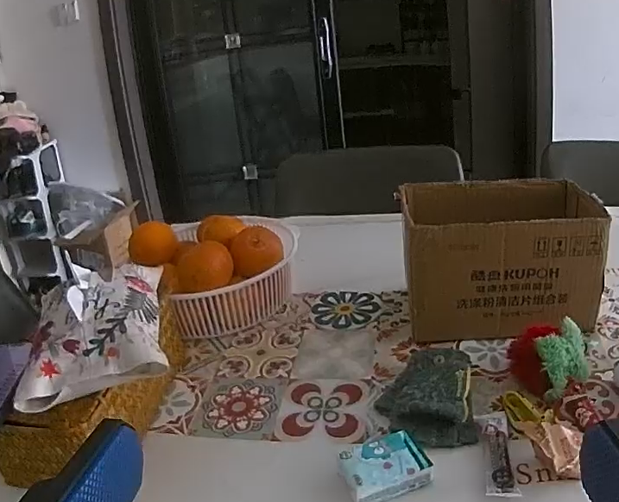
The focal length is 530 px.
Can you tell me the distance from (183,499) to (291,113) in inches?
63.80

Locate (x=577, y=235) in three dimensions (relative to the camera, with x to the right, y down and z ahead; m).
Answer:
(0.289, -0.018, 0.523)

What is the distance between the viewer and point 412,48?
1.97m

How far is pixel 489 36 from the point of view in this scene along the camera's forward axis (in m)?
1.74

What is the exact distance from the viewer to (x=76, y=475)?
88mm

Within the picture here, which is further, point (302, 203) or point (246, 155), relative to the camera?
point (246, 155)

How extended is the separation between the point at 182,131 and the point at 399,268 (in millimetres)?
1446

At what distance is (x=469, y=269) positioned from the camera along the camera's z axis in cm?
56.3

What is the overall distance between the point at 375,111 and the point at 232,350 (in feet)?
5.58

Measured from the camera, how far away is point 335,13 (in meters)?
1.89

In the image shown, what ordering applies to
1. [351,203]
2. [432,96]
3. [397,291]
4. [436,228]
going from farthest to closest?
1. [432,96]
2. [351,203]
3. [397,291]
4. [436,228]

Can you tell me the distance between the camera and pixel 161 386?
57.3 cm

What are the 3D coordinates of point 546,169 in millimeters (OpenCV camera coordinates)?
(470, -167, 976)

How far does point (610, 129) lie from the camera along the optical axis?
1586 millimetres

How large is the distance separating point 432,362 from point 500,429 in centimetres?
10.9

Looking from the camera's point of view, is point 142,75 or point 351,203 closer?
point 351,203

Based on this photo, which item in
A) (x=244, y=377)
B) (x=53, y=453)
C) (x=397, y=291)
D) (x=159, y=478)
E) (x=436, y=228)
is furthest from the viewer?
(x=397, y=291)

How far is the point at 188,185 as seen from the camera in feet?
6.85

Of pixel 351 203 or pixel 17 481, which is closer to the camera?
pixel 17 481

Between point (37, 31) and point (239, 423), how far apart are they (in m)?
1.93

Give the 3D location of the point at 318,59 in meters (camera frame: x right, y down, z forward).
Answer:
(0.024, -0.672, 1.777)

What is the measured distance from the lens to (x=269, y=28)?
1.77 meters

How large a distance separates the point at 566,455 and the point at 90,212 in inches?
73.50
